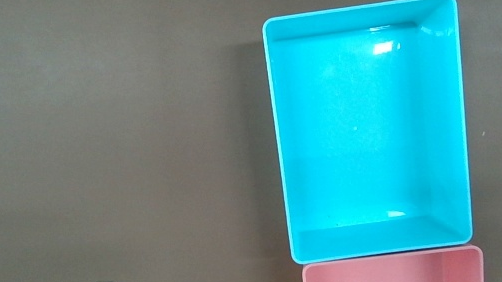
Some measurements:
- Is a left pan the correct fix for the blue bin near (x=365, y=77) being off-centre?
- no
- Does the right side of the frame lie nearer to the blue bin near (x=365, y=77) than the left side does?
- yes
